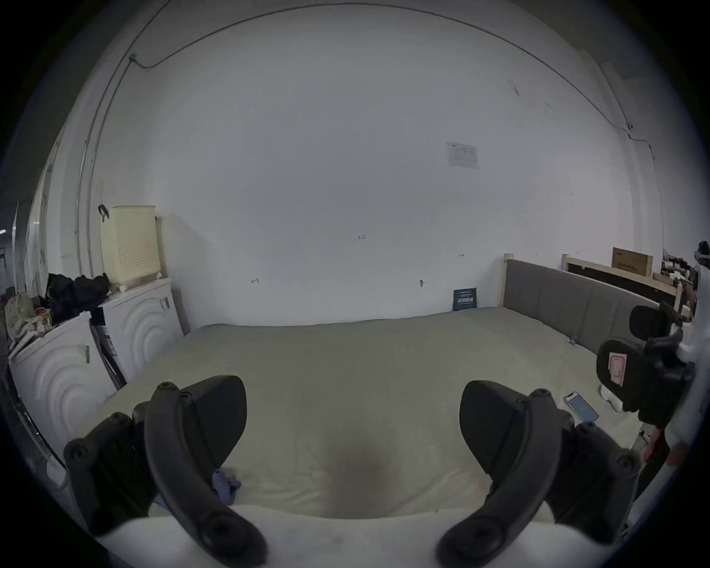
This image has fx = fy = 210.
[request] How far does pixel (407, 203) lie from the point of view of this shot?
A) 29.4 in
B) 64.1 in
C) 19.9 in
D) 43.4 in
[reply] D
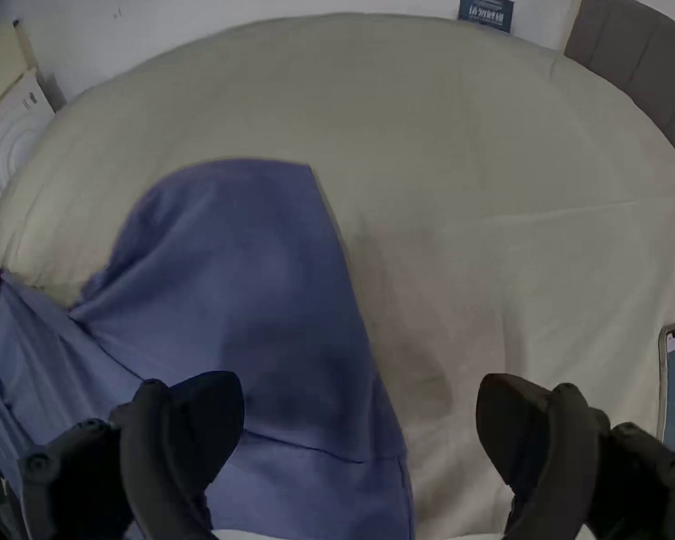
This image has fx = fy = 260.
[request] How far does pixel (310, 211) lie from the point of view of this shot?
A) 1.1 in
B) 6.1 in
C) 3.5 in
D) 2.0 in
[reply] B
